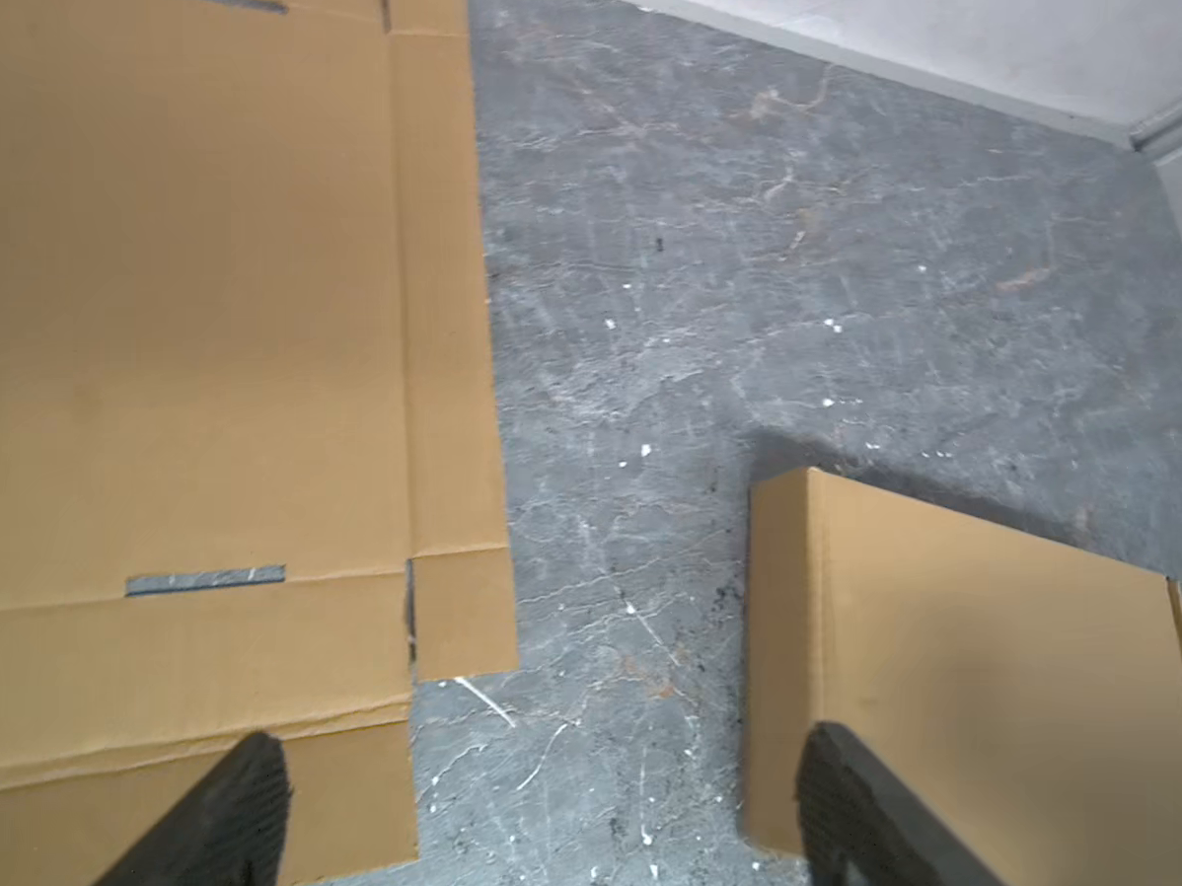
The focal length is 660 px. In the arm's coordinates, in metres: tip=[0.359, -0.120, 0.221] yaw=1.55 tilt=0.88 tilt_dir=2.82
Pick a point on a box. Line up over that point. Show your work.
Box: at (997, 653)
Where the gripper would land: (372, 702)
Error right in the image ≈ 0.317 m
Error up in the image ≈ 0.017 m
Image right, in the arm's axes = (cos(yaw), sin(yaw)) = (cos(1.55), sin(1.55)) = (0.021, 1.000)
Image up, in the arm's axes = (-sin(yaw), cos(yaw)) = (-1.000, 0.021)
Move = error right × image right + error up × image up = 0.317 × (0.021, 1.000) + 0.017 × (-1.000, 0.021) = (-0.010, 0.317) m
New position = tip + move = (0.359, -0.120) + (-0.010, 0.317) = (0.349, 0.197) m
Distance to move = √((-0.010)² + 0.317²) = 0.317 m
Lined up before the move (within 0.02 m)? 0.317 ≥ 0.02, so no
